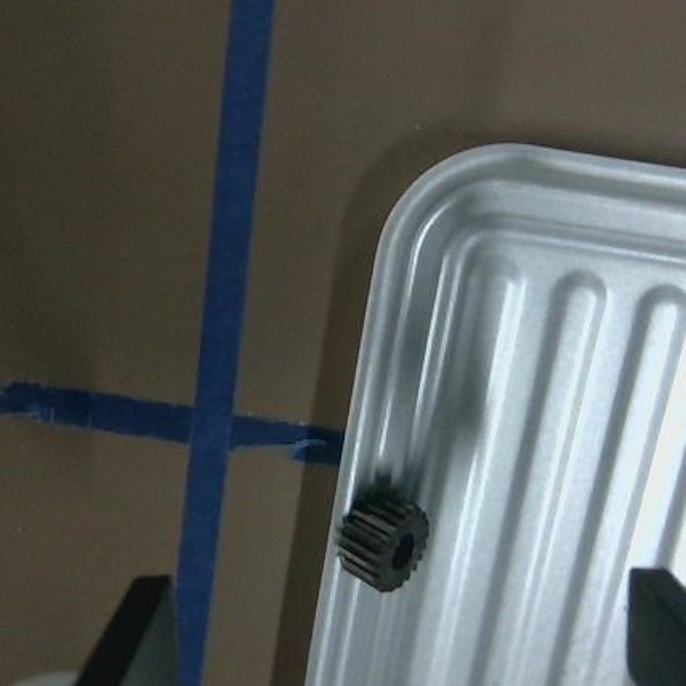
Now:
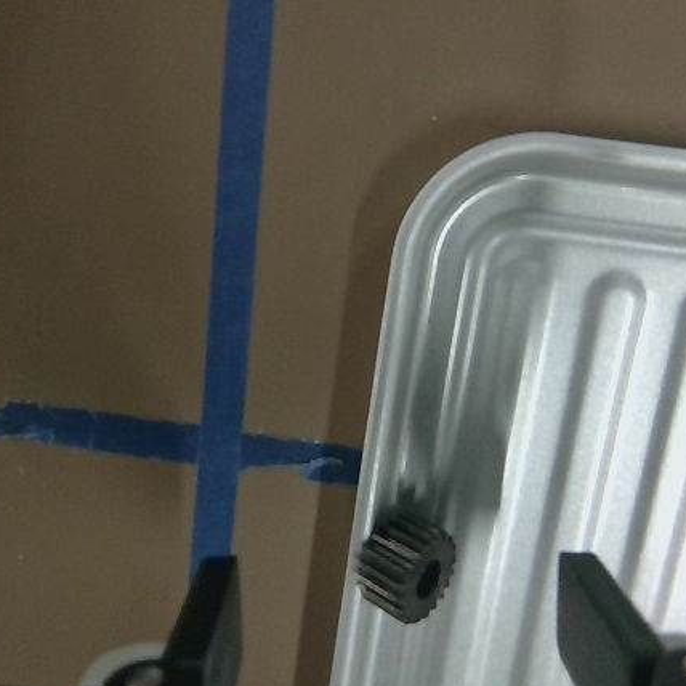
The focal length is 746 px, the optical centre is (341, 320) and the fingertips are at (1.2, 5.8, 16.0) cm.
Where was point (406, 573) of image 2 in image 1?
[383, 544]
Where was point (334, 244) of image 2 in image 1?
[322, 241]
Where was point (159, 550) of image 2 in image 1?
[151, 525]
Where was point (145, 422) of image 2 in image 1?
[141, 403]
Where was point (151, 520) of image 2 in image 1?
[144, 498]
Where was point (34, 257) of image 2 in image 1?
[39, 247]
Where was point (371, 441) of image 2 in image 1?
[352, 424]
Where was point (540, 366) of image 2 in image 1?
[509, 357]
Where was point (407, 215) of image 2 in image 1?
[391, 216]
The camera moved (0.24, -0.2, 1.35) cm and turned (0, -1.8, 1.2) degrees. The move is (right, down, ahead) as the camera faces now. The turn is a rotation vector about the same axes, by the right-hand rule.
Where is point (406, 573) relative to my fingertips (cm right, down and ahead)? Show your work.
Same point in image 1: (383, 544)
Lens distortion: small
Corrected for the turn = (383, 544) rotated by (0, 1.8, -1.2) degrees = (411, 543)
Shift in y = 543 − 573 = -30 px
Pixels from centre = 543 − 320 = 223 px
Depth = (focal length × move down − pixels from centre × move ahead) / shift = (746 × (-0.2) − 223 × 1.35) / (-30) = (-149.2 − 301.05) / (-30) = -450.25 / (-30) = 15.0 cm
Right of the camera = (x − centre x) × depth / focal length = (406 − 341) × 15.0 / 746 = 1.3 cm
Down from the camera = (y − centre y) × depth / focal length = (573 − 320) × 15.0 / 746 = 5.1 cm
Offset = (right, down, depth) − fingertips = (1.3, 5.1, 15.0) − (1.2, 5.8, 16.0) = (0.1, -0.7, -1.0) cm
Between the fingers? yes
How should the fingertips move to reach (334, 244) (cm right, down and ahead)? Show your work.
Same point in image 1: (322, 241)
Lens distortion: small
Corrected for the turn = (322, 241) rotated by (0, 1.8, -1.2) degrees = (344, 241)
Shift in x = 344 − 334 = 10 px
Pixels from centre = 344 − 341 = 3 px
Depth = (focal length × move right − pixels from centre × move ahead) / shift = (746 × 0.24 − 3 × 1.35) / 10 = (179.04 − 4.05) / 10 = 174.99 / 10 = 17.5 cm
Right of the camera = (x − centre x) × depth / focal length = (334 − 341) × 17.5 / 746 = -0.2 cm
Down from the camera = (y − centre y) × depth / focal length = (244 − 320) × 17.5 / 746 = -1.8 cm
Offset = (right, down, depth) − fingertips = (-0.2, -1.8, 17.5) − (1.2, 5.8, 16.0) = (-1.4, -7.6, 1.5) cm
Between the fingers? no
